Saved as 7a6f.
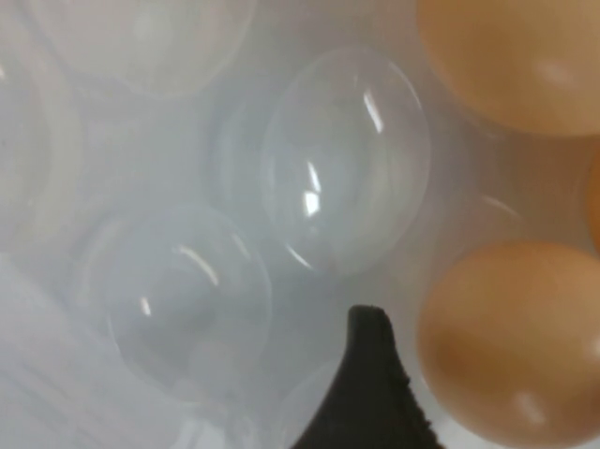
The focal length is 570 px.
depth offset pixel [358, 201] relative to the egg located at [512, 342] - 0.02 metres
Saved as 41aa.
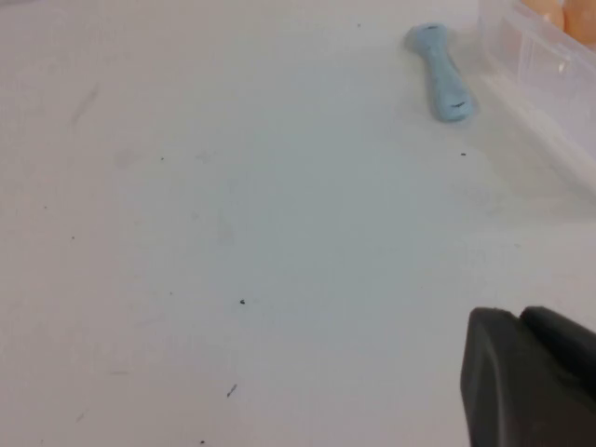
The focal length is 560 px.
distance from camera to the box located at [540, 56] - 0.36 metres
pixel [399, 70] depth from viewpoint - 0.47 metres
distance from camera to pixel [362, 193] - 0.35 metres
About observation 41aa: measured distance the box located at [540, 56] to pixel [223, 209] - 0.22 metres
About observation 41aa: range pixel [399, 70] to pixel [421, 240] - 0.21 metres
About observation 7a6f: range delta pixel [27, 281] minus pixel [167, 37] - 0.03 metres
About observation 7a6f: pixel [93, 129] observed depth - 0.13 metres
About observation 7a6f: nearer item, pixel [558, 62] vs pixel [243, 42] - Pixel [558, 62]
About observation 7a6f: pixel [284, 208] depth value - 0.13 metres
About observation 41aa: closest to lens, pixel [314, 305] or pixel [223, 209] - Pixel [314, 305]
